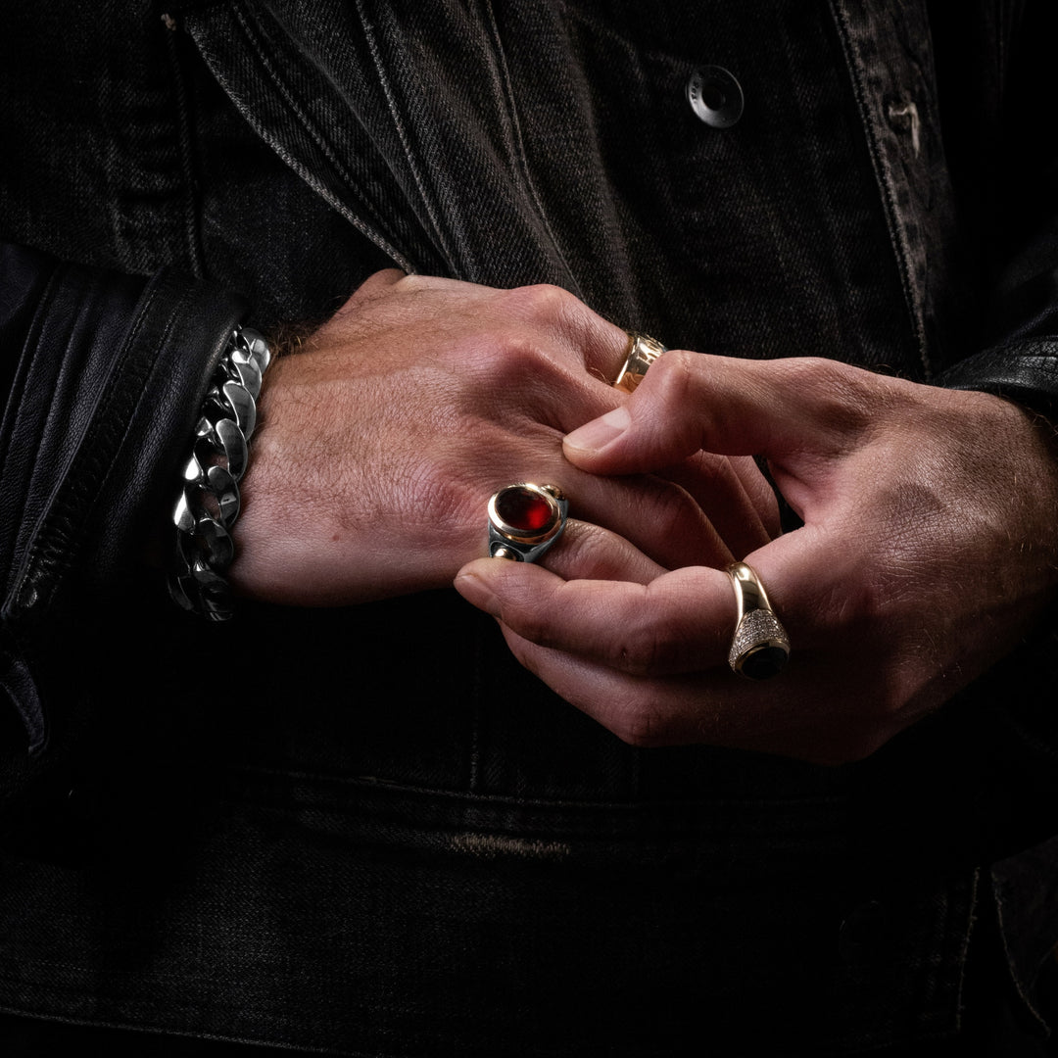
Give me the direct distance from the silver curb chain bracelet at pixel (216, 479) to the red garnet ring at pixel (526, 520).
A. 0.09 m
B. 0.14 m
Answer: A.
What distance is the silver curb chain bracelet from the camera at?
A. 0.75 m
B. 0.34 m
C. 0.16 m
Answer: B.
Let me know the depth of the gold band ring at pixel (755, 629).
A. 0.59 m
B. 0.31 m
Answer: B.
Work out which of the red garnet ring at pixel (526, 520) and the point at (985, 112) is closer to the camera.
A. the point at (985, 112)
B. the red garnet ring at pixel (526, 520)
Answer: B.
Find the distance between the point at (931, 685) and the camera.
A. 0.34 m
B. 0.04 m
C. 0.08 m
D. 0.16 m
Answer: A.
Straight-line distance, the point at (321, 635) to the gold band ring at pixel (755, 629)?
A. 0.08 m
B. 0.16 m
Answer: B.
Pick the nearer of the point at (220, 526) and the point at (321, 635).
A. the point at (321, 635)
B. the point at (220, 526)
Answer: B.
